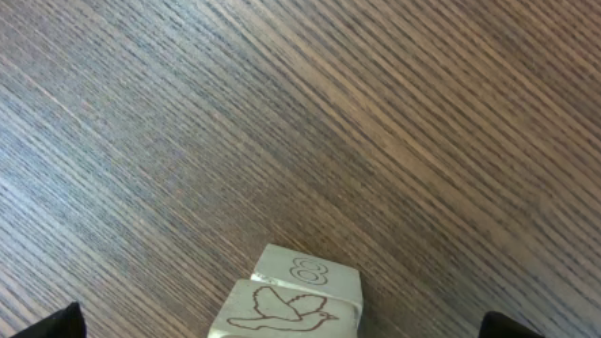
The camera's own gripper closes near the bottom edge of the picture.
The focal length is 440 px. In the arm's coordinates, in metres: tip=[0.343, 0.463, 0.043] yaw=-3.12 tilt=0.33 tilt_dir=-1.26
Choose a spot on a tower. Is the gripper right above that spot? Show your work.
Tower: at (288, 333)
Where the gripper would land: (279, 332)
Error right in the picture ≈ 0.002 m
Error up in the picture ≈ 0.002 m
Picture right, in the arm's axes = (cos(yaw), sin(yaw)) = (cos(-3.12), sin(-3.12)) = (-1.000, -0.022)
Picture up, in the arm's axes = (-sin(yaw), cos(yaw)) = (0.022, -1.000)
Move = error right × picture right + error up × picture up = 0.002 × (-1.000, -0.022) + 0.002 × (0.022, -1.000) = (-0.002, -0.002) m
Target = tip + move = (0.343, 0.463) + (-0.002, -0.002) = (0.341, 0.461) m
Length of the move = √((-0.002)² + (-0.002)²) = 0.003 m
Lined up (within 0.02 m)? 0.003 < 0.02, so yes
